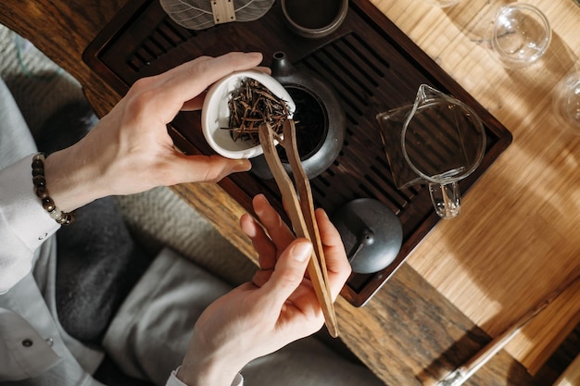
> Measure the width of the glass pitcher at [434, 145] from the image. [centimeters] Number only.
10.6
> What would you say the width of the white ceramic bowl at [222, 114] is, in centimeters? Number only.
6.4
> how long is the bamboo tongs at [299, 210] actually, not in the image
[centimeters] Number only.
15.4
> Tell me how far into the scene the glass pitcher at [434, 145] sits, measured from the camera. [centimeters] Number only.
67.7
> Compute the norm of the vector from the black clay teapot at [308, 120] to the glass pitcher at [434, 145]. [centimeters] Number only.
10.2
